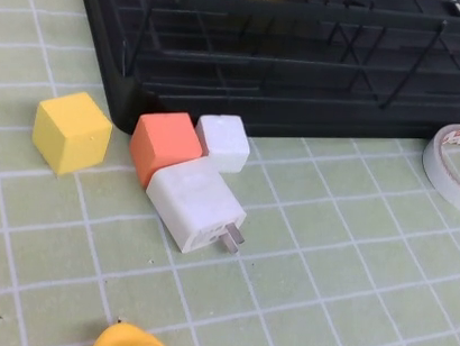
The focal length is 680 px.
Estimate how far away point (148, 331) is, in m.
0.405
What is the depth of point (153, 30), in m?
0.554
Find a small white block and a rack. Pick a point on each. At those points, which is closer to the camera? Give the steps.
Small white block: pixel (220, 131), depth: about 49.3 cm
Rack: pixel (371, 49), depth: about 65.4 cm
Depths: 49.3 < 65.4
Answer: small white block
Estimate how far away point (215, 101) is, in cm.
50.3
